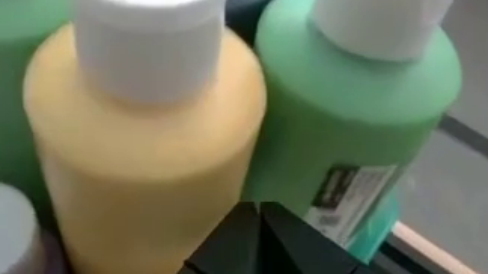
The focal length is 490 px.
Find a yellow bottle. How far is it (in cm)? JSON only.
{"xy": [145, 80], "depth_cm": 8.2}
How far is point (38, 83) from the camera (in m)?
0.090
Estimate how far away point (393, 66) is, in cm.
10.3
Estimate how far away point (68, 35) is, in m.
0.098
